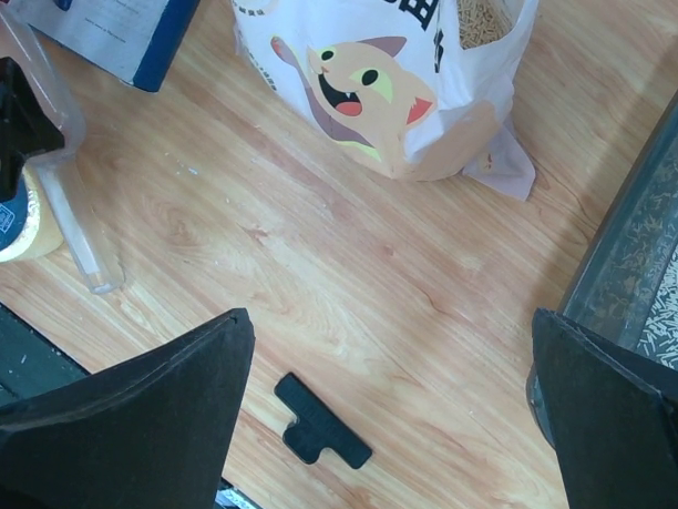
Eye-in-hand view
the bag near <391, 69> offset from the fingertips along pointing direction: 15.1 centimeters.
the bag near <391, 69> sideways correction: Right 0.5 centimeters.
